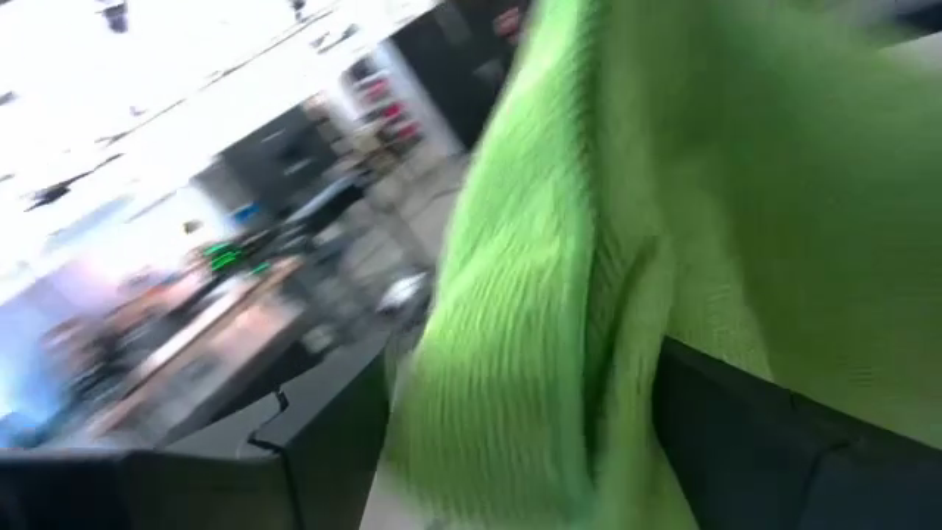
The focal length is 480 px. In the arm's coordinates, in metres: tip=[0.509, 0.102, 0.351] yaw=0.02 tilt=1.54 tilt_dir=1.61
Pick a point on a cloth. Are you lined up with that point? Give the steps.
Cloth: pixel (797, 267)
Where the gripper would land if it went straight down: (518, 352)
Offset right in the image ≈ 0.071 m
Offset up in the image ≈ 0.022 m
Image right, in the arm's axes = (cos(yaw), sin(yaw)) = (cos(0.02), sin(0.02)) = (1.000, 0.020)
Image up, in the arm's axes = (-sin(yaw), cos(yaw)) = (-0.020, 1.000)
Move = offset right × image right + offset up × image up = 0.071 × (1.000, 0.020) + 0.022 × (-0.020, 1.000) = (0.071, 0.023) m
New position = tip + move = (0.509, 0.102) + (0.071, 0.023) = (0.580, 0.125) m
Distance to move = √(0.071² + 0.023²) = 0.075 m
Lined up (within 0.02 m)? 0.075 ≥ 0.02, so no
